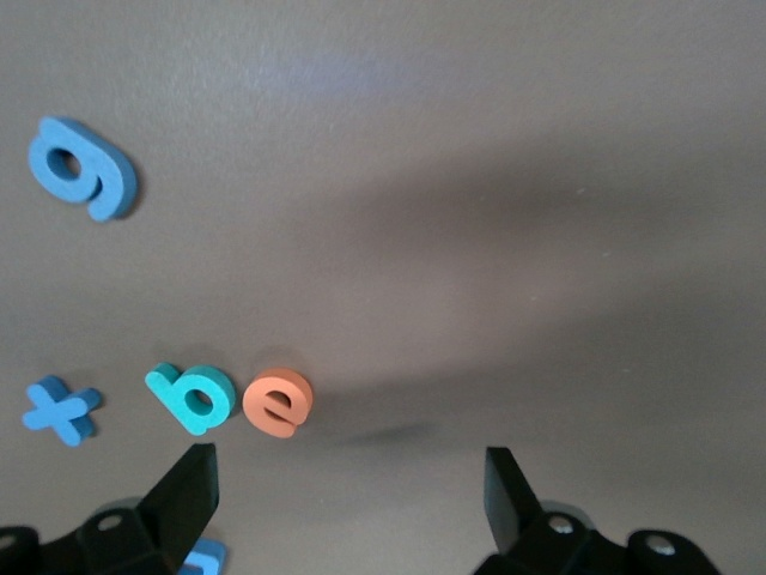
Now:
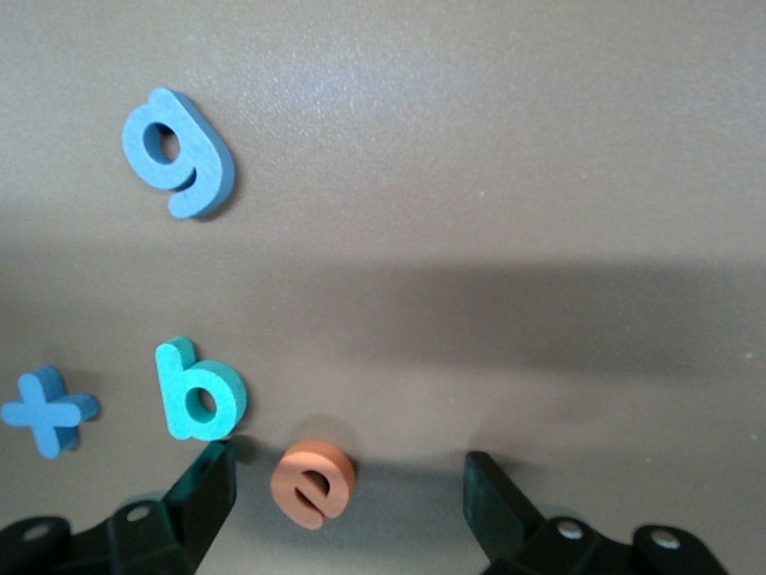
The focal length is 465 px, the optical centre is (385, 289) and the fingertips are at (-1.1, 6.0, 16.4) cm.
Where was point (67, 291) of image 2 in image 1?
[39, 310]
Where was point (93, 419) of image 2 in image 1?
[100, 406]
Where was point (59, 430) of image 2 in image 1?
[74, 422]
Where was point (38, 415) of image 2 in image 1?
[53, 414]
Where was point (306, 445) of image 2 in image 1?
[264, 373]
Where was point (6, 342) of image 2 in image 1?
[6, 366]
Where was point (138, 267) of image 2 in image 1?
[87, 272]
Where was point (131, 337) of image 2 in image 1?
[104, 331]
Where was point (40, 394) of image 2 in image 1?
[48, 398]
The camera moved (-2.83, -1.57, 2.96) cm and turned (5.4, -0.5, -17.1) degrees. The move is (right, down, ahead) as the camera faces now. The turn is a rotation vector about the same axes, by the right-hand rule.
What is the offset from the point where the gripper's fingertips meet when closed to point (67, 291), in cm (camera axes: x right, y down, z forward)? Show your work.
In image 1: (39, 310)
Lens distortion: small
With the camera's turn undone = (39, 310) rotated by (-5.4, 0.5, 17.1) degrees = (48, 252)
Shift in y = 252 - 291 = -39 px
Pixels from centre = 252 - 289 = -37 px
Depth = (focal length * move down - pixels from centre * move ahead) / shift = (465 * (-1.57) - (-37) * 2.96) / (-39) = (-730.05 - (-109.52)) / (-39) = -620.53 / (-39) = 15.9 cm
Right of the camera = (x - centre x) * depth / focal length = (67 - 385) * 15.9 / 465 = -10.9 cm
Down from the camera = (y - centre y) * depth / focal length = (291 - 289) * 15.9 / 465 = 0.1 cm
Offset = (right, down, depth) - fingertips = (-10.9, 0.1, 15.9) - (-1.1, 6.0, 16.4) = (-9.8, -5.9, -0.5) cm
Would closing now pinch that exact spot? no
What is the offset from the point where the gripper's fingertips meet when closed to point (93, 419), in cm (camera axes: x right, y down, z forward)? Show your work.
In image 1: (100, 406)
Lens distortion: small
With the camera's turn undone = (100, 406) rotated by (-5.4, 0.5, 17.1) degrees = (71, 361)
Shift in y = 361 - 419 = -58 px
Pixels from centre = 361 - 289 = 72 px
Depth = (focal length * move down - pixels from centre * move ahead) / shift = (465 * (-1.57) - 72 * 2.96) / (-58) = (-730.05 - 213.12) / (-58) = -943.17 / (-58) = 16.3 cm
Right of the camera ≈ -10.4 cm
Down from the camera ≈ 4.6 cm
Offset = (right, down, depth) - fingertips = (-10.4, 4.6, 16.3) - (-1.1, 6.0, 16.4) = (-9.3, -1.4, -0.1) cm
Would closing now pinch that exact spot? no
